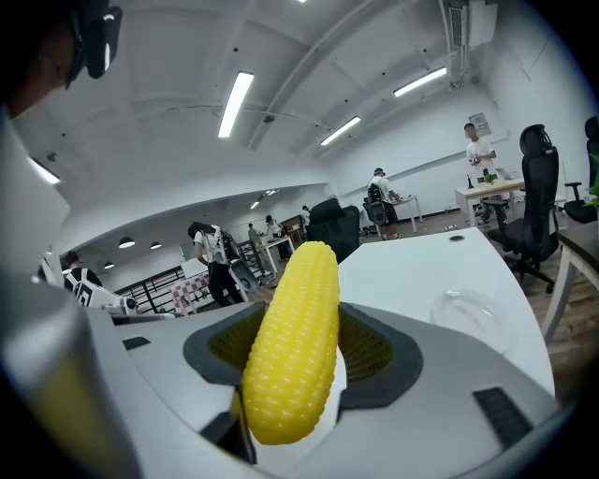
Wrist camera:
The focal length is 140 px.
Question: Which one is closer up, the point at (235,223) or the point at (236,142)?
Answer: The point at (236,142)

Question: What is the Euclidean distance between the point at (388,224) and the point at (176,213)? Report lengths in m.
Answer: 6.76 m

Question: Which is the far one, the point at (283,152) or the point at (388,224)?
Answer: The point at (283,152)

